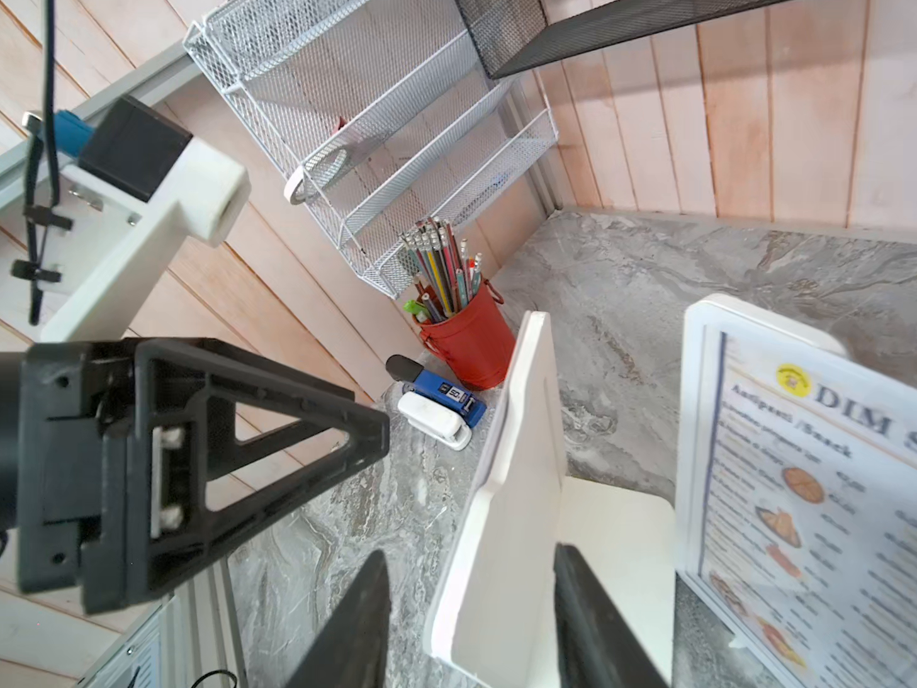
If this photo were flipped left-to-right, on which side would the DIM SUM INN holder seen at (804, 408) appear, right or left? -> left
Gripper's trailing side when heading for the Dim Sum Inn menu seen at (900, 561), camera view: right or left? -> left
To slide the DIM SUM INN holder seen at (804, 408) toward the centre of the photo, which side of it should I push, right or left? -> right
